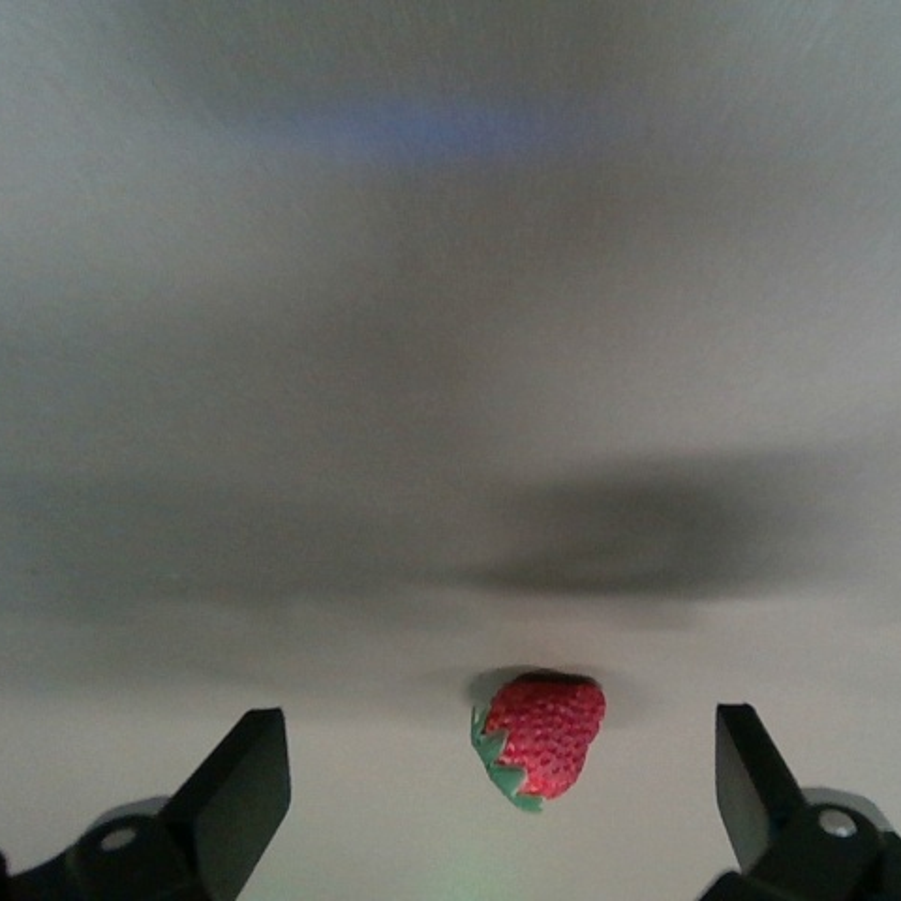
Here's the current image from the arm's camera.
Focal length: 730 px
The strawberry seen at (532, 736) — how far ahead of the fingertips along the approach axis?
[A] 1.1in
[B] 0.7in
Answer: [A]
